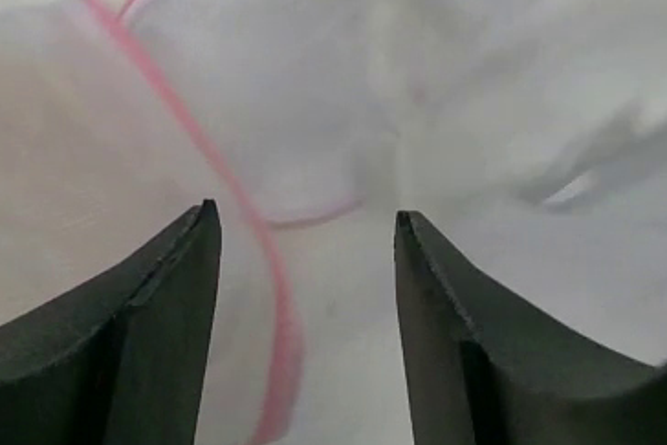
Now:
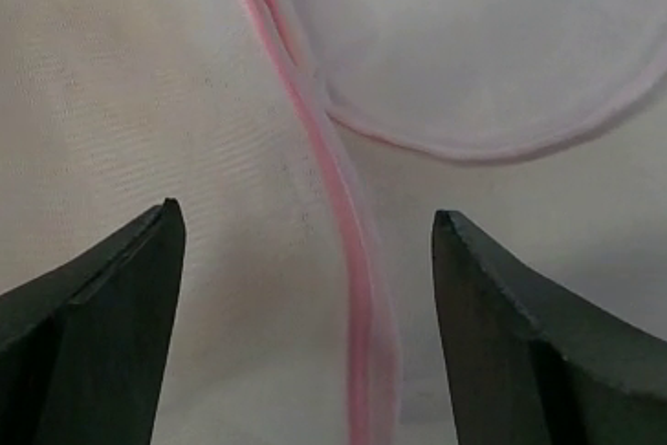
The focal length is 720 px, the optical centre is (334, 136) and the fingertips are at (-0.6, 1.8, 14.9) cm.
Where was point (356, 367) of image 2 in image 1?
[275, 376]
